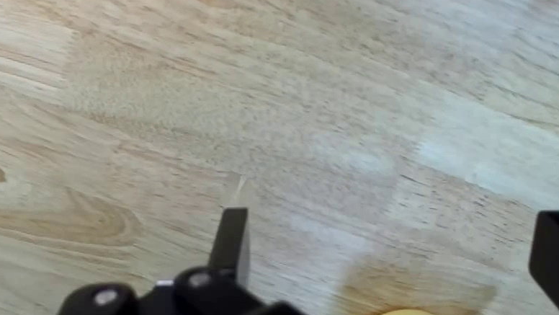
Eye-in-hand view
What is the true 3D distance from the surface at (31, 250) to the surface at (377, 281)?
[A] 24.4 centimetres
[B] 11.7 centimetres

A

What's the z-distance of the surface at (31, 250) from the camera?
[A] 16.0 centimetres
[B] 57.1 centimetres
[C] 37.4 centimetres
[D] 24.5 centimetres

C

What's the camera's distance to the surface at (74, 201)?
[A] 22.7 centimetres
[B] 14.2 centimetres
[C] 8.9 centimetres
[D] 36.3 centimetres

D

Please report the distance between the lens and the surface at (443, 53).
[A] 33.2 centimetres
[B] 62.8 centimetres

A

